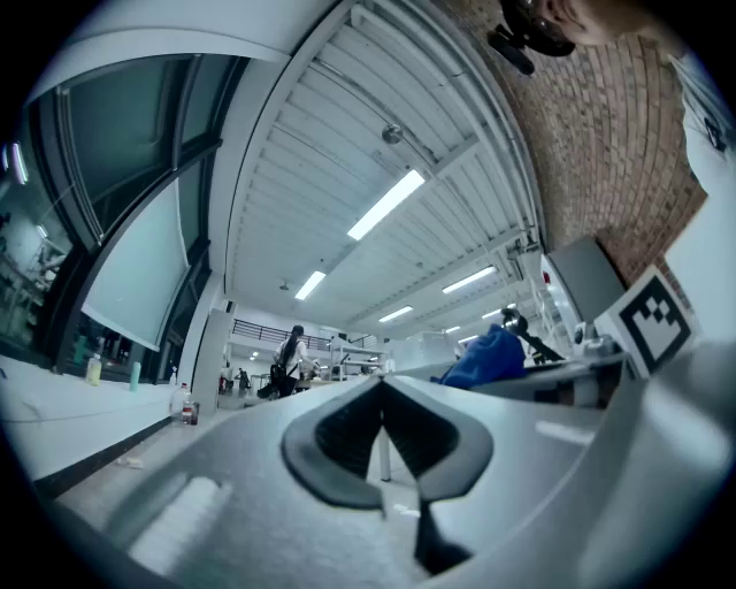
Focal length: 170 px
What's the depth to point (259, 334)? In cm, please. Roughly is fine. Number only. Answer: 566
How much distance separates the camera from point (406, 266)? In cm, please. Roughly is fine. Number only. Answer: 339
i need the depth for point (351, 307)
In cm, please. Roughly is fine. Number only. Answer: 472
